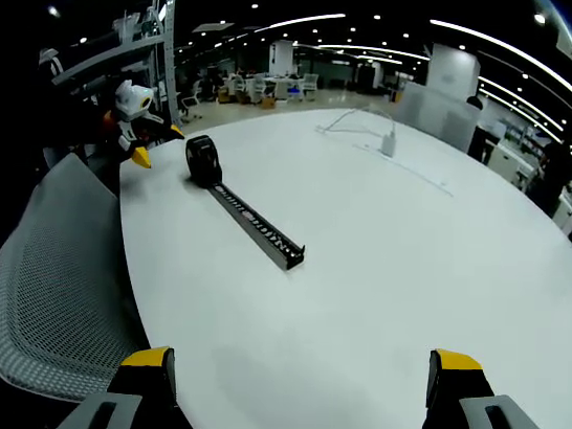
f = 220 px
In this photo, does the spot at (216,225) lie less than 600mm from the point the shot was taken from? Answer: yep
depth of the spot at (355,205) Answer: about 333mm
Which sits in front relative to the camera, the spot at (316,285) or the spot at (294,164)? Answer: the spot at (316,285)
how far is it the spot at (355,205) to the spot at (216,225) Answer: about 210mm
What distance is the spot at (275,353) from the camera at? Answer: about 166mm
